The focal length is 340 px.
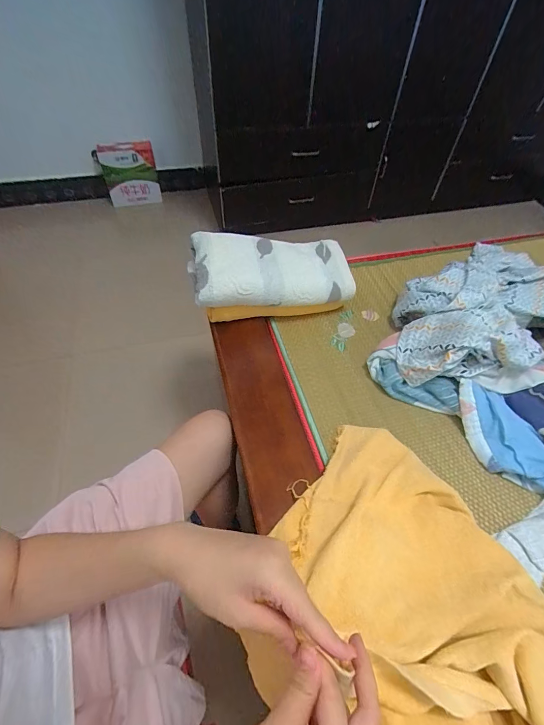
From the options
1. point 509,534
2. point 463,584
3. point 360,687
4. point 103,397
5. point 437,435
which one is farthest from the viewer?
point 103,397

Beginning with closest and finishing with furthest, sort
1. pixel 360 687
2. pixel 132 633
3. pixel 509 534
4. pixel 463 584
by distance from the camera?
pixel 360 687 < pixel 132 633 < pixel 463 584 < pixel 509 534

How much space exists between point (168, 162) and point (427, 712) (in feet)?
7.080

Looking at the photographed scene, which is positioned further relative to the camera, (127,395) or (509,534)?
(127,395)

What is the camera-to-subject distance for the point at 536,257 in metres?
1.003

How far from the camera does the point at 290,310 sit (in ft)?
2.514

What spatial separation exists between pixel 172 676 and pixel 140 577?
0.795 ft

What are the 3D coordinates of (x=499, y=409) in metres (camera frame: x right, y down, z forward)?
(0.418, 0.087, 0.634)

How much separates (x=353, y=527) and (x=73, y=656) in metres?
0.338

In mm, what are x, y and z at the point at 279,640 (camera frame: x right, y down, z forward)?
(5, 199, 246)

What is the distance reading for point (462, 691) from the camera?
362 millimetres

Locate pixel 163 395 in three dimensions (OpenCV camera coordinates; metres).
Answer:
(-0.453, 0.137, 1.437)

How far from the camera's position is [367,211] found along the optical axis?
1.912m

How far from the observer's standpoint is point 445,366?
617 mm

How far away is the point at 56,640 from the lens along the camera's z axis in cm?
34.4

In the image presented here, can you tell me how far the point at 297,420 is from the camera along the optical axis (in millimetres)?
587

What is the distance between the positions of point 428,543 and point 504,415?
0.292 metres

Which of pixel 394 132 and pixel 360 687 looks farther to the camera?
pixel 394 132

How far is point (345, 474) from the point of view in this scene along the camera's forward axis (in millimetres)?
535

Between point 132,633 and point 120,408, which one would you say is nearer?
point 132,633

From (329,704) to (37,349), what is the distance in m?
1.531

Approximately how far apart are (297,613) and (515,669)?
33.0cm

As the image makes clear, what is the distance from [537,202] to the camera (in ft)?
6.669
